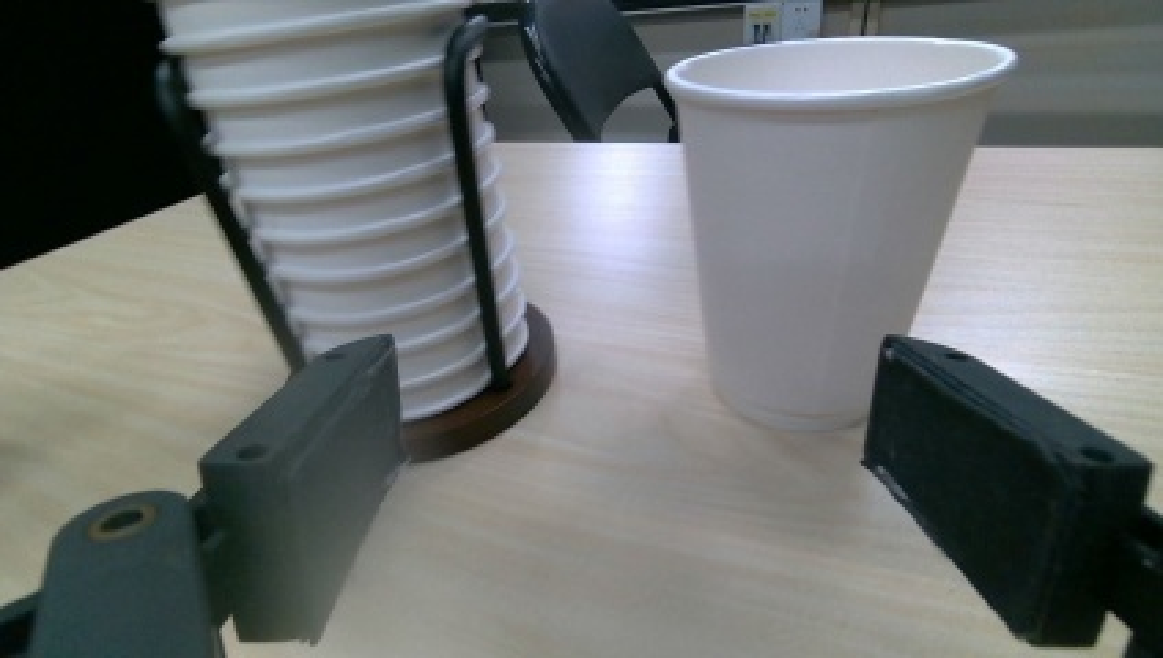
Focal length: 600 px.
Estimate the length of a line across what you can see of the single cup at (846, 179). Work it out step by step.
True size ≈ 12.6 cm
Opposite edges: (839, 40), (859, 424)
Size in pixels = sqrt((859 - 839)^2 + (424 - 40)^2) = 385 px
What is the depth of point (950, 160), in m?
0.143
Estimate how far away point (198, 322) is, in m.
0.311
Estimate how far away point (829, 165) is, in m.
0.140
